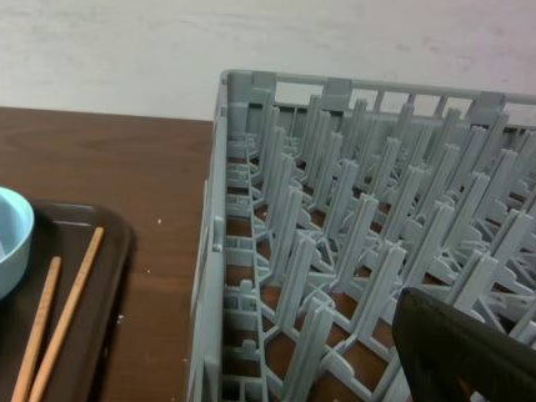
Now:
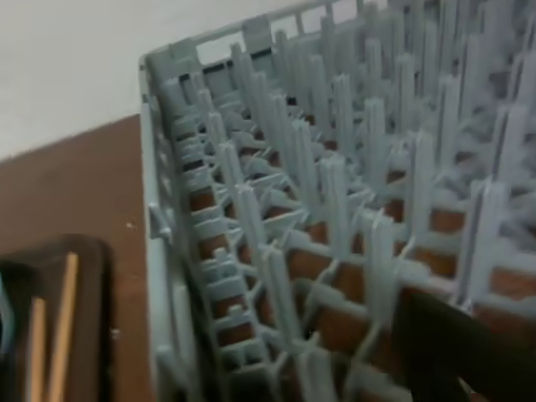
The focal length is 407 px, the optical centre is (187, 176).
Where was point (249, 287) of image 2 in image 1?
[264, 328]
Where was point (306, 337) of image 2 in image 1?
[306, 397]
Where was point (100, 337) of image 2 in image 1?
[109, 319]
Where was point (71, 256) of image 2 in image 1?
[98, 229]
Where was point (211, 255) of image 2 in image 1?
[237, 283]
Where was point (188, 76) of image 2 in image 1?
[260, 107]
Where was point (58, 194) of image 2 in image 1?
[97, 164]
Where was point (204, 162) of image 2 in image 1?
[249, 193]
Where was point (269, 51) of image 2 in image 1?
[340, 114]
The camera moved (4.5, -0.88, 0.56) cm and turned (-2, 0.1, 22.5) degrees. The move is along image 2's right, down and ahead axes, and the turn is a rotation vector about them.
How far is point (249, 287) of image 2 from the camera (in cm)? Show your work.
In image 1: (264, 328)
Lens distortion: small
Without the rotation = (264, 328) rotated by (2, -0.1, -22.5) degrees = (311, 272)
Shift in x = 311 - 249 = 62 px
Pixels from centre = 311 - 187 = 124 px
Depth = (focal length · move right - pixels from centre · move ahead) / shift = (407 · 4.5 - 124 · 0.56) / 62 = (1831.5 - 69.44) / 62 = 1762.06 / 62 = 28.4 cm
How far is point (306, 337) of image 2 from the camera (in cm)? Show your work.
In image 1: (306, 397)
Lens distortion: small
Without the rotation = (306, 397) rotated by (2, -0.1, -22.5) degrees = (375, 318)
Shift in x = 375 - 306 = 69 px
Pixels from centre = 375 - 187 = 188 px
Depth = (focal length · move right - pixels from centre · move ahead) / shift = (407 · 4.5 - 188 · 0.56) / 69 = (1831.5 - 105.28) / 69 = 1726.22 / 69 = 25.0 cm
